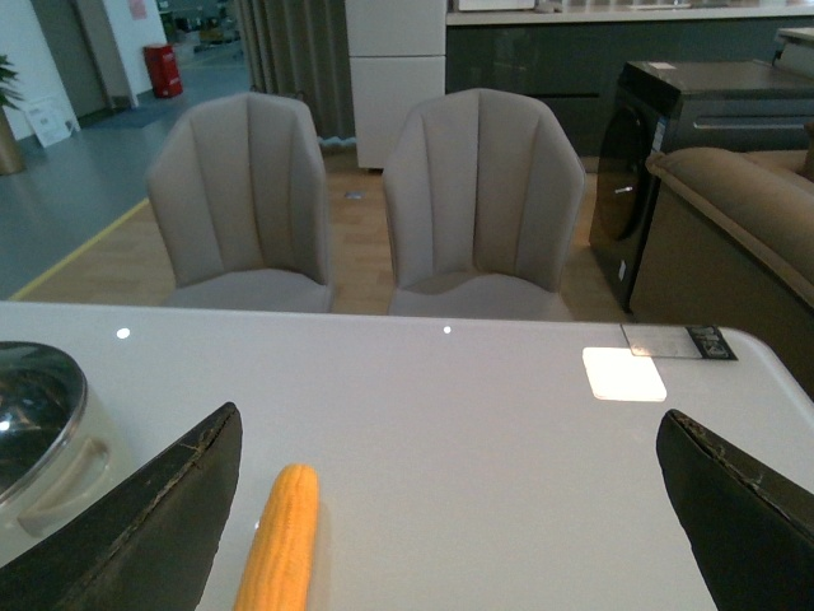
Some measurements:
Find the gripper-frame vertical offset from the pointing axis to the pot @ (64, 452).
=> down: 8.2 inches
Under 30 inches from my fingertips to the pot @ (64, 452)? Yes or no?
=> yes
